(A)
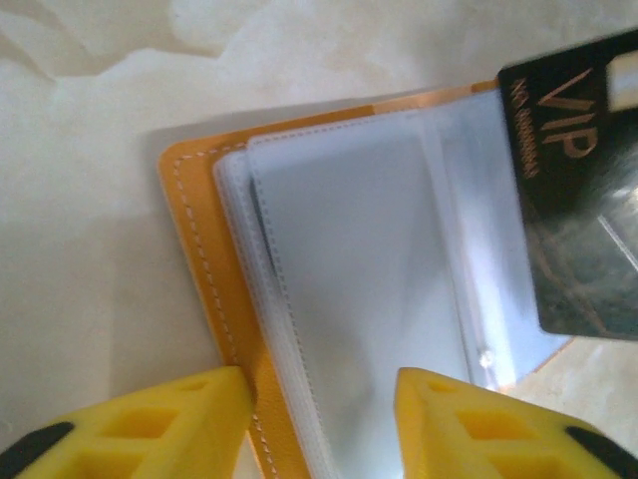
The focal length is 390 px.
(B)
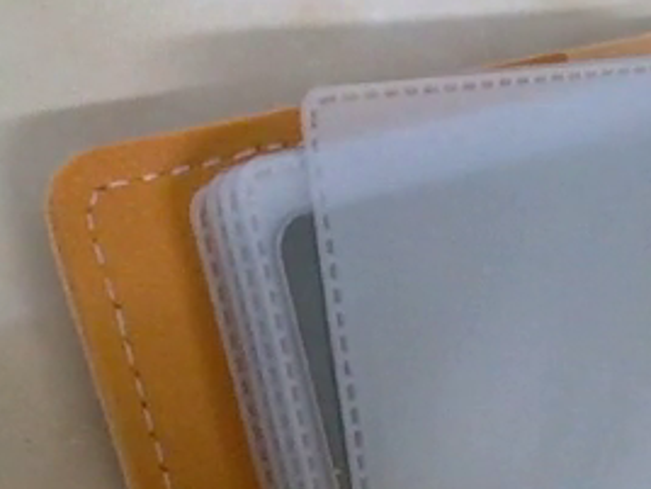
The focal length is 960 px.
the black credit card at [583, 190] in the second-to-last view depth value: 10.1 cm
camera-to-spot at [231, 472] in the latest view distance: 7.8 cm
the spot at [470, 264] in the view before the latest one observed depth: 12.0 cm
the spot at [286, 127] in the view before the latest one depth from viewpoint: 9.9 cm
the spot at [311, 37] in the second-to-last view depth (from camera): 10.2 cm
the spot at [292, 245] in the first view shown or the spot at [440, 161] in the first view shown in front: the spot at [292, 245] in the first view shown
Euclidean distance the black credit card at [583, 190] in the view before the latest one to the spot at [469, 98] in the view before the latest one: 4.5 cm
